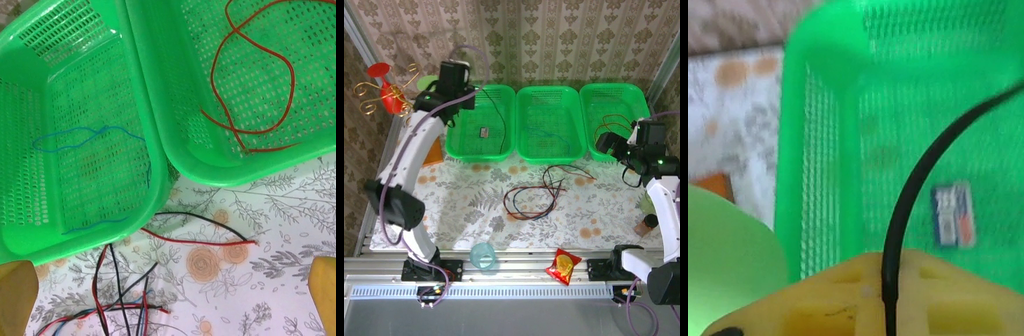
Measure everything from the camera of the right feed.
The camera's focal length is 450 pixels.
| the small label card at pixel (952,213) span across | 3.6 cm |
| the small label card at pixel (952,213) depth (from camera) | 40.0 cm |
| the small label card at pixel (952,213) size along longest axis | 5.6 cm |
